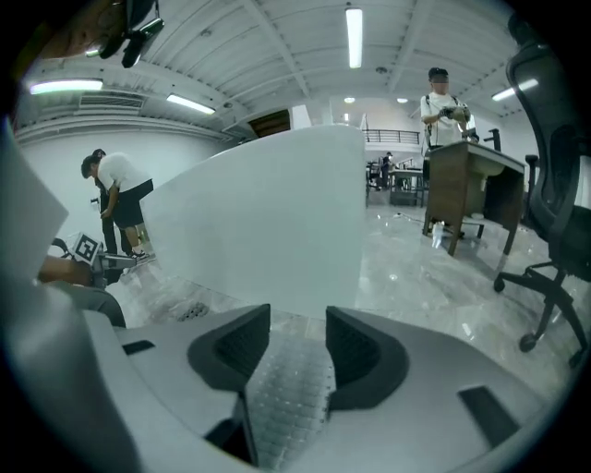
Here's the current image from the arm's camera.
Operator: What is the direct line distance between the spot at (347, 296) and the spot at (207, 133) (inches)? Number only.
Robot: 205.8
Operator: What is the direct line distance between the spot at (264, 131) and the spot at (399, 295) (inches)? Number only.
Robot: 207.4
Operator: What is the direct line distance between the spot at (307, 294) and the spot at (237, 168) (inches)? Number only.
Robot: 17.2
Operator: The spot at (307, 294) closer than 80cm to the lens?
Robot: yes
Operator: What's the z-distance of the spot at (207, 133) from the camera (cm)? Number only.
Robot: 319.8
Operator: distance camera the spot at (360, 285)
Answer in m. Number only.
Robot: 0.616
